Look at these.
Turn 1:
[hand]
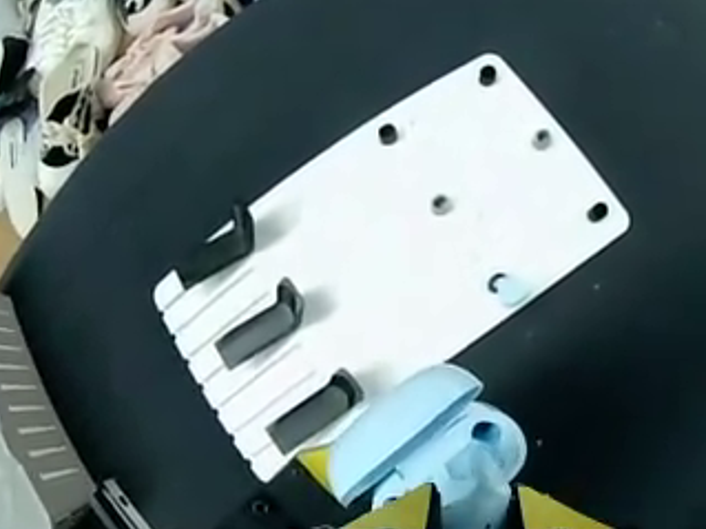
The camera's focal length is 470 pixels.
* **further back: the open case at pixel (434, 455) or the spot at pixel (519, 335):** the spot at pixel (519, 335)
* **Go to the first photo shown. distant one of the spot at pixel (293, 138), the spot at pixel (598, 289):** the spot at pixel (293, 138)
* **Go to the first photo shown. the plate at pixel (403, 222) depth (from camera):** 29.3 cm
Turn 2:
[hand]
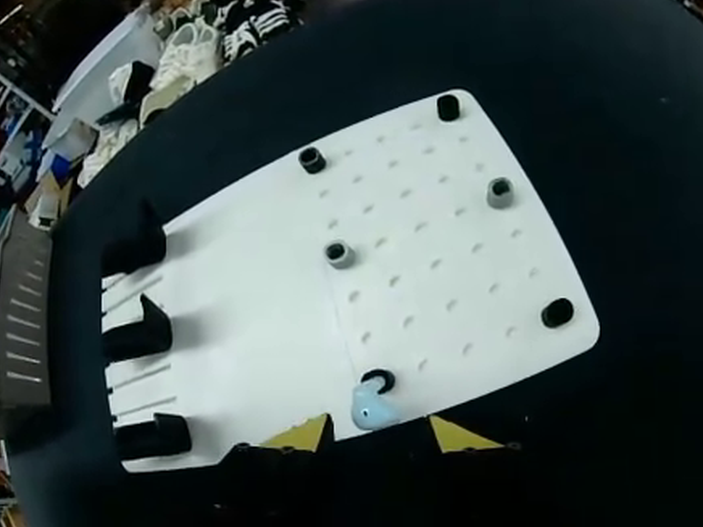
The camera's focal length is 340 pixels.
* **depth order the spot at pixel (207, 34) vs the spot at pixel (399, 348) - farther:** the spot at pixel (207, 34)
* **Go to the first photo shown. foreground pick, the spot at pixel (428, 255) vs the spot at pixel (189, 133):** the spot at pixel (428, 255)
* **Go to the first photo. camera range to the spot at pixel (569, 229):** 27.0 cm
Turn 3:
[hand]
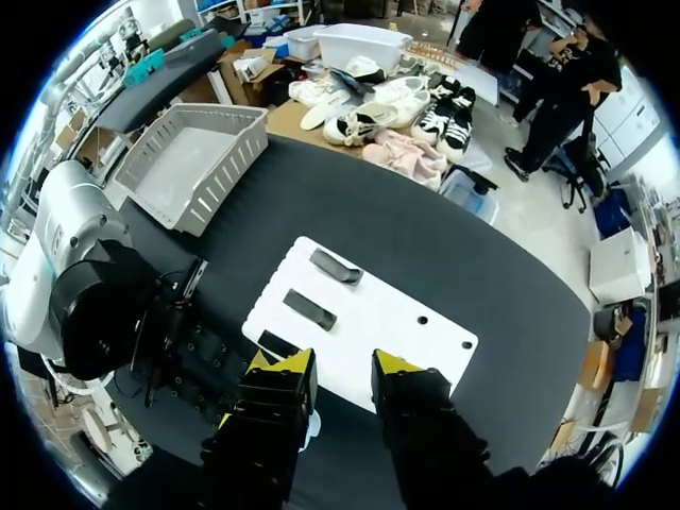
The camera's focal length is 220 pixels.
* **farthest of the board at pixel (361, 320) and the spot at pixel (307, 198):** the spot at pixel (307, 198)
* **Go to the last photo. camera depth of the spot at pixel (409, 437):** 5.4 cm
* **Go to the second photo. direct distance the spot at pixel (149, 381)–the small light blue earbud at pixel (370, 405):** 15.8 cm
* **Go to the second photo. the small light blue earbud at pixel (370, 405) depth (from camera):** 10.5 cm
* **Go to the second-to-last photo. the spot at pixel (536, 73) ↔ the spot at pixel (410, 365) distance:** 20.1 cm
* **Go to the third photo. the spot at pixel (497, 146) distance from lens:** 137.1 cm
